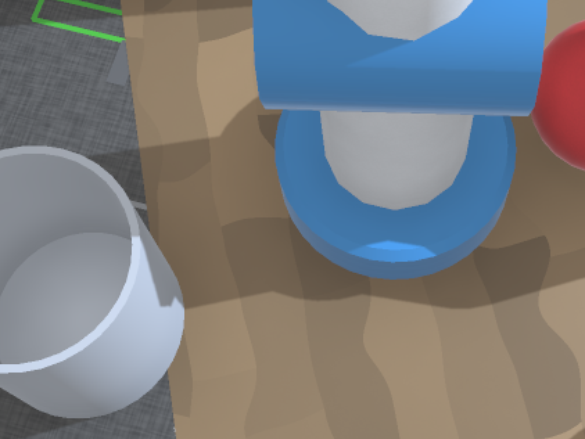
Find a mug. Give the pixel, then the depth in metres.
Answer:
(40, 280), 0.519 metres

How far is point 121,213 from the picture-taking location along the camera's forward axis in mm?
476

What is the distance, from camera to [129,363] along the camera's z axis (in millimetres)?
458

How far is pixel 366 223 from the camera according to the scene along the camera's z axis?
1.589 feet

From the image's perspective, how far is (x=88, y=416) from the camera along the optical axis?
49.9 centimetres

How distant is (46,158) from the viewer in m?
0.439
